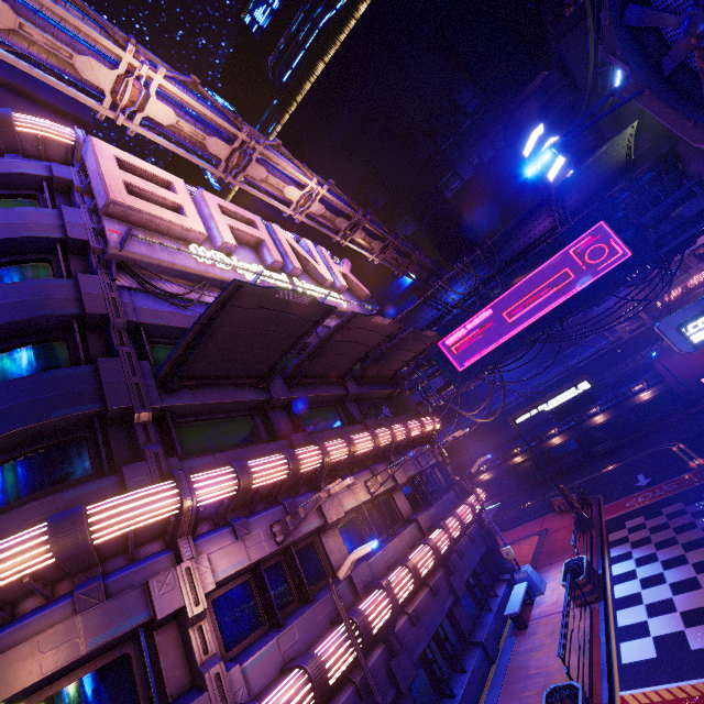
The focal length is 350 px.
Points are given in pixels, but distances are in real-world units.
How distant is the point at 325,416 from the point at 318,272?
8125 mm

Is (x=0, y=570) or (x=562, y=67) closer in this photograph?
(x=0, y=570)

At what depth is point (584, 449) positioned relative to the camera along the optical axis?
122 ft

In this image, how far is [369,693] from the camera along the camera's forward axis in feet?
29.8

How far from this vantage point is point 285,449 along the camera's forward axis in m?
12.1

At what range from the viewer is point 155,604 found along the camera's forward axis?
692 cm

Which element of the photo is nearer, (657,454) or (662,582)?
(662,582)

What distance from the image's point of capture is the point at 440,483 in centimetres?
1948

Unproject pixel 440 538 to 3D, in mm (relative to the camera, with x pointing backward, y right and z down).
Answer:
(-13969, 3514, 7399)

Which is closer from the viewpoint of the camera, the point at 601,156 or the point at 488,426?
the point at 601,156

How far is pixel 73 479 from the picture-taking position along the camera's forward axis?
26.7 feet

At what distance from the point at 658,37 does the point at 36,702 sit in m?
17.1

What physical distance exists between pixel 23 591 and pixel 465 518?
1540 centimetres

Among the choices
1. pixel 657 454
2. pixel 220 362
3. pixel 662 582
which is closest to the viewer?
pixel 220 362

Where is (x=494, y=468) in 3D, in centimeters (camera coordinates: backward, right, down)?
(-4531, 1834, 1494)

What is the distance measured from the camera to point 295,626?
8773 millimetres

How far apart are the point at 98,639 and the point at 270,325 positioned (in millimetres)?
7694

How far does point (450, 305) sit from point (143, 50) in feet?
67.5

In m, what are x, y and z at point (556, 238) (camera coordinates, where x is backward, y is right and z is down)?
(-21.56, 12.50, -6.97)

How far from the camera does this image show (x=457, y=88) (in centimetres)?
7250

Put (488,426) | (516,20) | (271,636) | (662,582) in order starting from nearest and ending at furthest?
(271,636)
(662,582)
(488,426)
(516,20)

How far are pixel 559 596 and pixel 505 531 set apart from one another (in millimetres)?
14342

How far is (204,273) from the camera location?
43.1 feet
